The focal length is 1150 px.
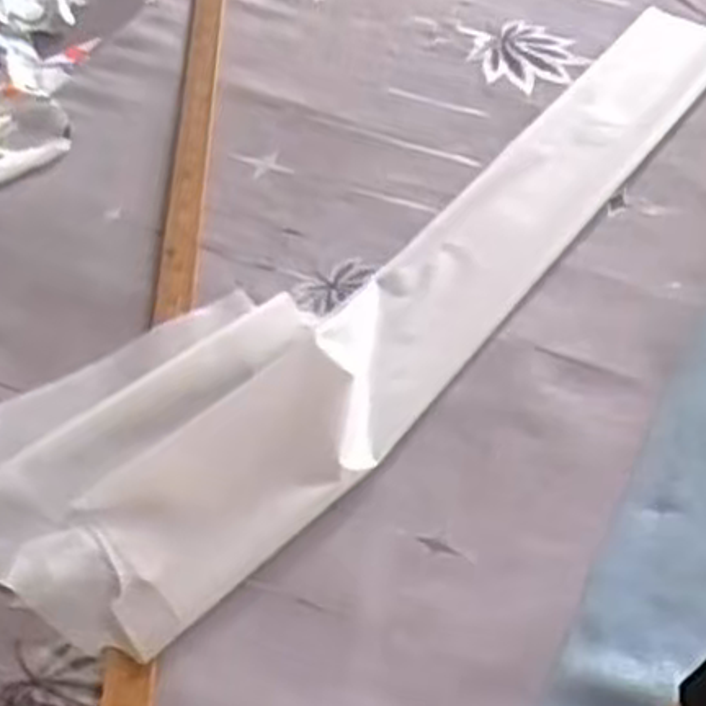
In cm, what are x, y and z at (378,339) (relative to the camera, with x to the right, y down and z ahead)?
(1.7, -0.9, 76.9)

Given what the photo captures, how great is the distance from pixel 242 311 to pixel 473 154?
0.852 ft

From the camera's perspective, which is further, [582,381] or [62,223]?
[62,223]

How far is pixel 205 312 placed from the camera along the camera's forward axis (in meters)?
0.795

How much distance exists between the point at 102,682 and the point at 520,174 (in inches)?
19.76

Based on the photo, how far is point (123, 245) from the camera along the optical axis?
0.849 m

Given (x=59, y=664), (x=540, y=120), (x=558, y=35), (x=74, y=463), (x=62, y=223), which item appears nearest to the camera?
(x=59, y=664)

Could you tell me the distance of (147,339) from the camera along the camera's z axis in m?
0.775

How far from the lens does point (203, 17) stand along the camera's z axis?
105.5 cm

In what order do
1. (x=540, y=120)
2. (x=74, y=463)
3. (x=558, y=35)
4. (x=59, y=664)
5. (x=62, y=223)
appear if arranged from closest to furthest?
(x=59, y=664), (x=74, y=463), (x=62, y=223), (x=540, y=120), (x=558, y=35)

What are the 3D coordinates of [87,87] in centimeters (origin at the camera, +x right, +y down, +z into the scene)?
(-22.4, -22.4, 98.0)

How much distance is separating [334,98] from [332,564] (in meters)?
0.465

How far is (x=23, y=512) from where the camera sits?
2.200ft

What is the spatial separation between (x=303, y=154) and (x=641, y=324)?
1.015 feet

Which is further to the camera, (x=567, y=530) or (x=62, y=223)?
(x=62, y=223)

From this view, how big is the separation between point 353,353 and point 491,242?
0.537 feet

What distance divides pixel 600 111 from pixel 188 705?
597mm

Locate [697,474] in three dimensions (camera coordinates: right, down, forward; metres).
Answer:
(0.209, 0.074, 0.691)

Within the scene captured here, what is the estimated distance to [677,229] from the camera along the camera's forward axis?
859mm

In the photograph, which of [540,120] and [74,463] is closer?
[74,463]

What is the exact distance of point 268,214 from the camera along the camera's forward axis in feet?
2.866

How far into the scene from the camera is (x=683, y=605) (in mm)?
627

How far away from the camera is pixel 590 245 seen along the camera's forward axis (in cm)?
84.5
